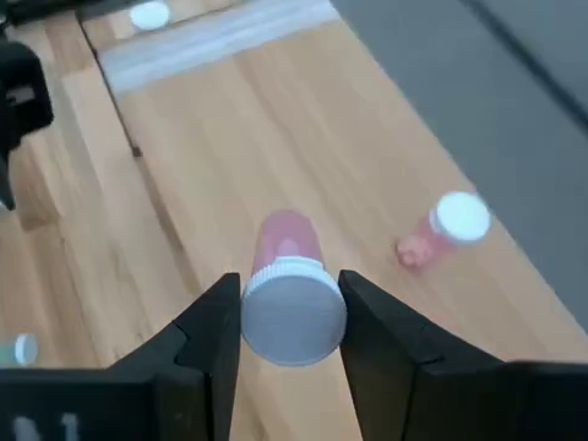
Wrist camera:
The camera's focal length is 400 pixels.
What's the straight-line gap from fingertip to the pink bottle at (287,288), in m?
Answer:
0.019m
